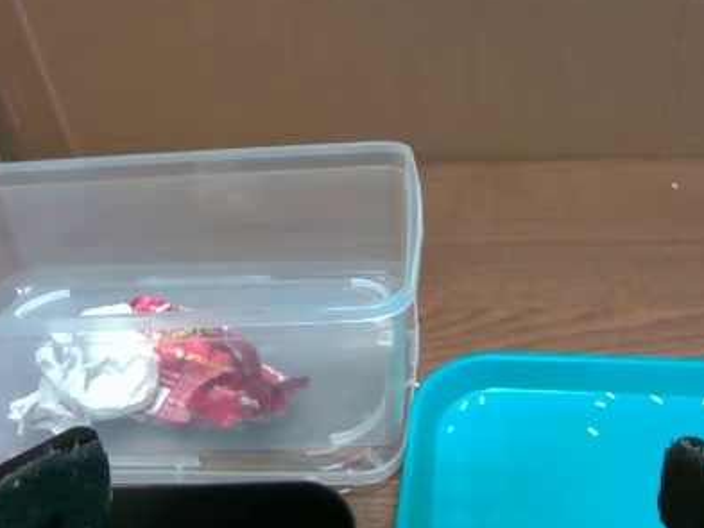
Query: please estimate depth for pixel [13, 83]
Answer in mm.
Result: 673 millimeters.
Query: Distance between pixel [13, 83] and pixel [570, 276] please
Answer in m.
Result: 0.636 meters.
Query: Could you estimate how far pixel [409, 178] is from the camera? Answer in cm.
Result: 34.4 centimeters.
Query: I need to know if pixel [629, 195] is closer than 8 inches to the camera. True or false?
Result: False.
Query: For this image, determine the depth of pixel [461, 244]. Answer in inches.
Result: 18.7 inches.
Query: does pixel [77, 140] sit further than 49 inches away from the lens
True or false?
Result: False.
